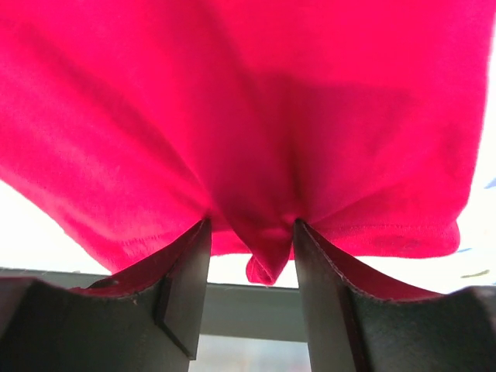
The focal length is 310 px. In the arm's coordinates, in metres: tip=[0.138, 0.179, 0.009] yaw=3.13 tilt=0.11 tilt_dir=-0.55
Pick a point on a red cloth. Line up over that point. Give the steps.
Red cloth: at (153, 115)
Spot straight below the gripper: (251, 227)
Error right in the image: about -0.036 m
Error up in the image: about 0.060 m
Image right, in the arm's axes = (cos(yaw), sin(yaw)) = (cos(3.13), sin(3.13)) = (-1.000, 0.012)
Image up, in the arm's axes = (-sin(yaw), cos(yaw)) = (-0.012, -1.000)
Move = error right * image right + error up * image up = -0.036 * (-1.000, 0.012) + 0.060 * (-0.012, -1.000) = (0.035, -0.060) m
New position = tip + move = (0.138, 0.179) + (0.035, -0.060) = (0.173, 0.119) m
Distance to move = sqrt(0.035^2 + (-0.060)^2) = 0.069 m
Lined up already (within 0.02 m)? 0.069 >= 0.02, so no
